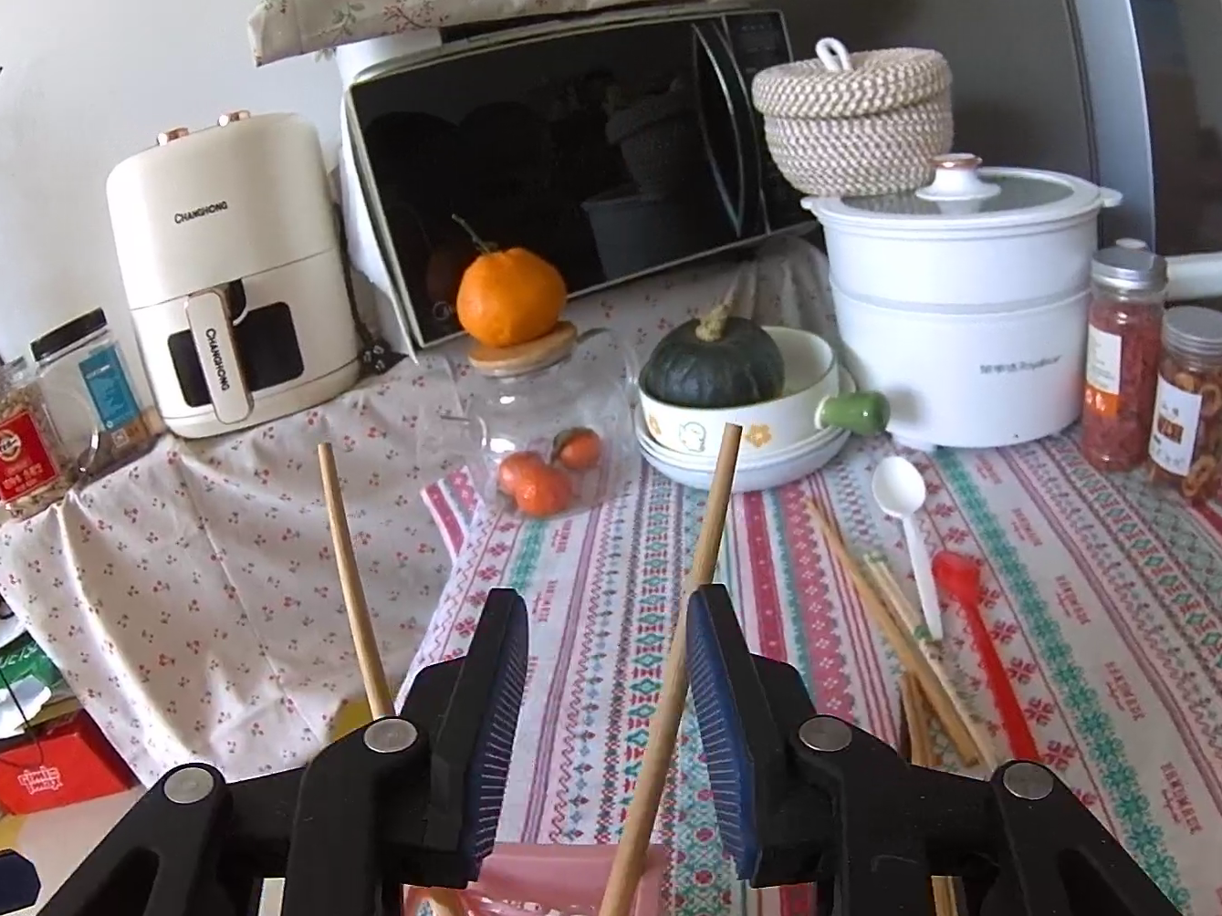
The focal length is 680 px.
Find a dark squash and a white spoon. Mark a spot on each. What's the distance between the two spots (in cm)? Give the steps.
Dark squash: pixel (719, 362), depth ~ 46.8 cm
White spoon: pixel (896, 477), depth ~ 43.4 cm
Offset across the image ~ 14.4 cm
Depth offset = 46.8 - 43.4 = 3.4 cm
Distance = sqrt(offset across the image**2 + depth offset**2) = sqrt(14.4**2 + 3.4**2) = 14.8 cm
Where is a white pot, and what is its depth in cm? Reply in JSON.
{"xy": [815, 403], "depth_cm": 45.3}
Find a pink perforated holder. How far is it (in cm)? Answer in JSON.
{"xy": [531, 901], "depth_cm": 16.4}
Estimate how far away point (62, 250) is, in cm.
64.5
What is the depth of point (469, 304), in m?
0.49
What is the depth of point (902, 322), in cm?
43.4
